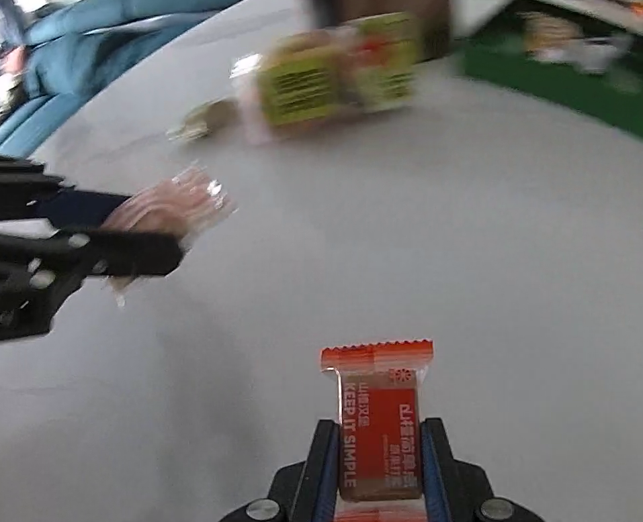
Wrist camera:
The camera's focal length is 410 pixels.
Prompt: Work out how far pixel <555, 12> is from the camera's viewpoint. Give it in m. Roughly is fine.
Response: 0.37

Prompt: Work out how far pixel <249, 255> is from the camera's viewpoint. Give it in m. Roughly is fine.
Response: 0.24

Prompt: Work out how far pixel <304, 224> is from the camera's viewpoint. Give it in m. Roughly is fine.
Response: 0.25

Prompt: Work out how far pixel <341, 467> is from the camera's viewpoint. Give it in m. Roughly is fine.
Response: 0.10

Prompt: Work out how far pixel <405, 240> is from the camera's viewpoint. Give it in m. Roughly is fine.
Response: 0.23

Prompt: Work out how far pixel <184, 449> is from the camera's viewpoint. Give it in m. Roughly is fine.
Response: 0.18

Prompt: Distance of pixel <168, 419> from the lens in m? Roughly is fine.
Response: 0.19

